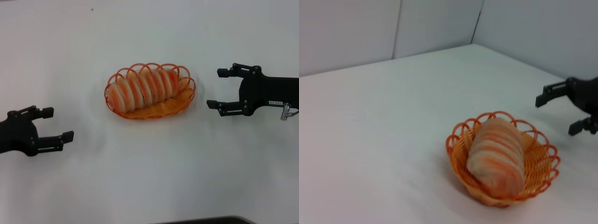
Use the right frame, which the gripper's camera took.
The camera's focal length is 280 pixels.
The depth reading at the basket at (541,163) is fifteen inches.
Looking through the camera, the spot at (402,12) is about twenty-two inches away.
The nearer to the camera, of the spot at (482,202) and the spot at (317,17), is the spot at (482,202).
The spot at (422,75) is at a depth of twenty-three inches.
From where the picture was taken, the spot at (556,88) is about eighteen inches away.
